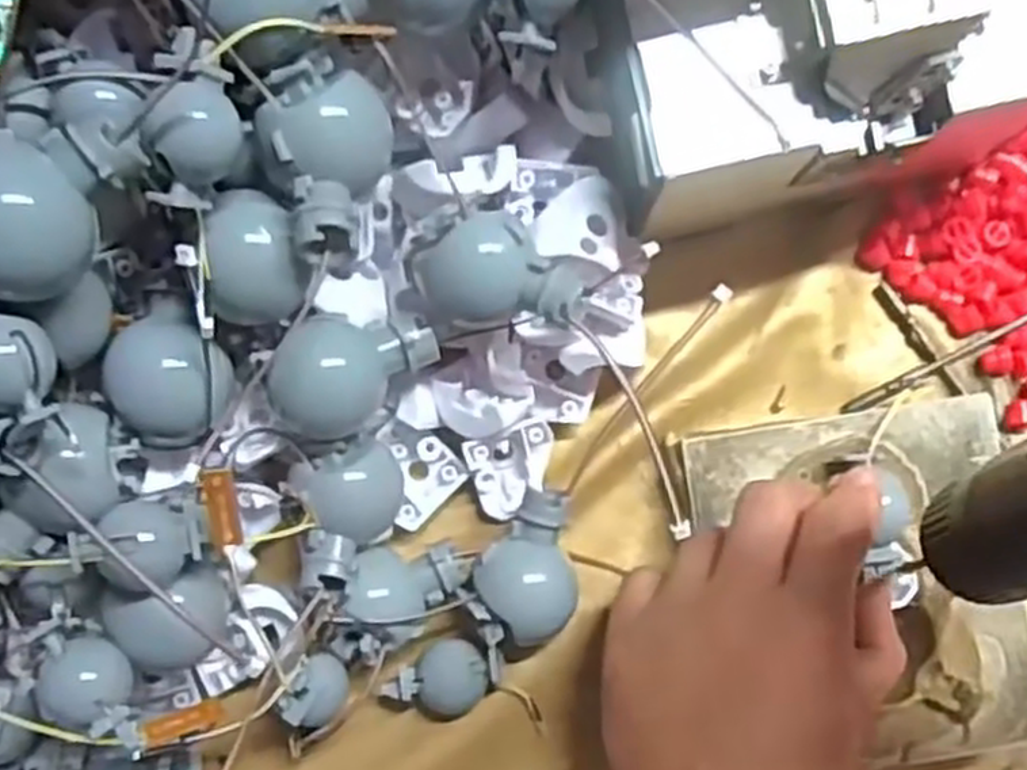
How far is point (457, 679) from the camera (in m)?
0.336
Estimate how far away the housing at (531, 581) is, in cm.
34.3
